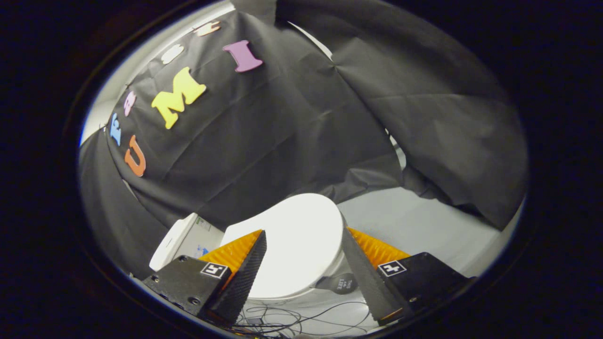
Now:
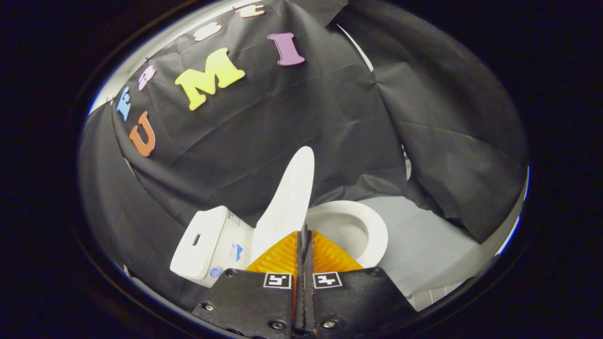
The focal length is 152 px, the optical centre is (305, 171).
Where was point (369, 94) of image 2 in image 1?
[332, 79]
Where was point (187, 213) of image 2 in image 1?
hidden
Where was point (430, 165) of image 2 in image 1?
[420, 144]
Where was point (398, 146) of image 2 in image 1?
[381, 130]
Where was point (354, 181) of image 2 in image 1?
[342, 177]
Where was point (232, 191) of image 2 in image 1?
[219, 202]
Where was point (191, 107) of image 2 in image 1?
[167, 126]
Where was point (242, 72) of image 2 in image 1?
[203, 86]
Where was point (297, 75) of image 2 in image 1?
[257, 78]
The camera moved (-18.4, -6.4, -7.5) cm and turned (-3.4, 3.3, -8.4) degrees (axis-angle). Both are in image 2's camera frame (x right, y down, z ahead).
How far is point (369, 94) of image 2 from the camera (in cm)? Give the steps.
Match in image 1: (332, 79)
Lens distortion: too large to triangulate
Estimated depth ≈ 73.2 cm
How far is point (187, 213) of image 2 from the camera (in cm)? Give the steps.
Match in image 1: hidden, so can't triangulate
Estimated depth ≈ 103.1 cm
